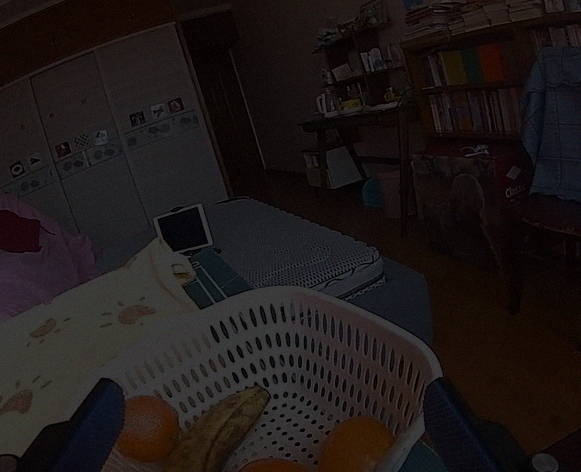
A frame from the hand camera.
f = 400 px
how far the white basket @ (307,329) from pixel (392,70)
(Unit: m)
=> 2.75 metres or so.
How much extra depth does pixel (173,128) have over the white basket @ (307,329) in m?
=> That's about 3.40 metres.
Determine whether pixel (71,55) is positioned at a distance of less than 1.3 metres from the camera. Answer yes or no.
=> no
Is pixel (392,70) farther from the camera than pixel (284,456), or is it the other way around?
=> That's pixel (392,70).
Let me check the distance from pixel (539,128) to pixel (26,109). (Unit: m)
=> Just about 3.96 metres.
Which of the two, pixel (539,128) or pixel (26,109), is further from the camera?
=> pixel (26,109)
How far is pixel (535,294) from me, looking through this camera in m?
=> Looks like 1.41 metres.
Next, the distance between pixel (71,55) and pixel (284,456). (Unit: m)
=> I'd say 4.03 metres.
